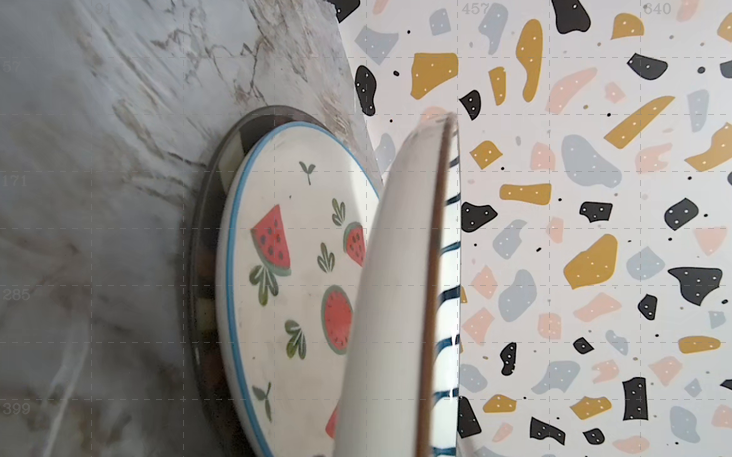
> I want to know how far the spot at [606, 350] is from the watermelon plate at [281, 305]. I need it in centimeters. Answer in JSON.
{"answer_cm": 41.5}
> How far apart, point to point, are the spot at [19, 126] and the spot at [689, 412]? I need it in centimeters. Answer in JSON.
{"answer_cm": 60.9}
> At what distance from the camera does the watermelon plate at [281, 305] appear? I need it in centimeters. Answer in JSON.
{"answer_cm": 20.7}
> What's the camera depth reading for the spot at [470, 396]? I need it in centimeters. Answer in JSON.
{"answer_cm": 53.6}
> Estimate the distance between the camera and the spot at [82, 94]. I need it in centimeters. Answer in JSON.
{"answer_cm": 15.7}
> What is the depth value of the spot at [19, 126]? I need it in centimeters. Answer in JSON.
{"answer_cm": 13.5}
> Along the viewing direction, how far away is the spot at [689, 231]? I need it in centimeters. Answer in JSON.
{"answer_cm": 41.5}
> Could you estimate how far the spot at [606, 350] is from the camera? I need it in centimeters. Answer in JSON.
{"answer_cm": 46.9}
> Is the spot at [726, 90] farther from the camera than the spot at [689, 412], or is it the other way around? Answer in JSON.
{"answer": "spot at [689, 412]"}
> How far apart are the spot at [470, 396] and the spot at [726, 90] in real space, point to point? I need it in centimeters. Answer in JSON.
{"answer_cm": 39.5}
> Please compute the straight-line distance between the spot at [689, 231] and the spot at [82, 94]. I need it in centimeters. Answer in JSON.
{"answer_cm": 49.5}
